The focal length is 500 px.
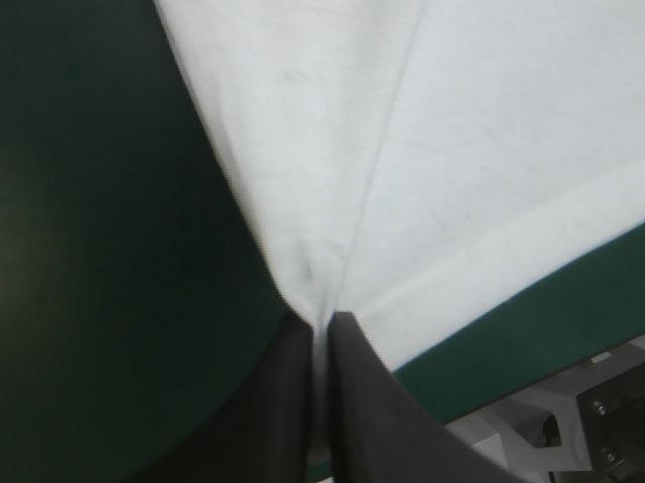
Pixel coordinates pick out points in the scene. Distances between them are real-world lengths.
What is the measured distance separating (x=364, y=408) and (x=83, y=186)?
0.149 m

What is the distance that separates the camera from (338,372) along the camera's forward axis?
0.089 m

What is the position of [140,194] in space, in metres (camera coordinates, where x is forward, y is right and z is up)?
(0.191, -0.068, 0.008)

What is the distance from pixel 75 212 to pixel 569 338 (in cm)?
21.8

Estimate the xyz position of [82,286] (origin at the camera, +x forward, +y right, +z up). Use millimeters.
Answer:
(188, -89, -26)

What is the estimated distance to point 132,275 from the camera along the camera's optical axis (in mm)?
192

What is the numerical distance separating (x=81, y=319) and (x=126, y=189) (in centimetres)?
5.2

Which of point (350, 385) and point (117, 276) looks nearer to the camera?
point (350, 385)

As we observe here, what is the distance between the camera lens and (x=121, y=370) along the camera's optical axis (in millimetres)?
195

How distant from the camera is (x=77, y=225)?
0.611 feet

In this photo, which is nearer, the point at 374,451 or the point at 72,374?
the point at 374,451

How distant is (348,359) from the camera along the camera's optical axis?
9.2 centimetres

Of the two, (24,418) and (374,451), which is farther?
(24,418)

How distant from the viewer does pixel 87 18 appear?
0.591ft

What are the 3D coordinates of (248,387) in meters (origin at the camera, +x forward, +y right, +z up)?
(0.083, -0.012, -0.029)

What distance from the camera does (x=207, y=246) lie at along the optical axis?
0.198m

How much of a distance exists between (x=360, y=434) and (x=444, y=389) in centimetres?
16.4

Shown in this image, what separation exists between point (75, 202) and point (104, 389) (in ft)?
0.240

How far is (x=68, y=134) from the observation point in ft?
0.598

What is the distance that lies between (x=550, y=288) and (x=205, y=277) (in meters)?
0.151

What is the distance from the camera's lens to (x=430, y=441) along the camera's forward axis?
2.66 inches
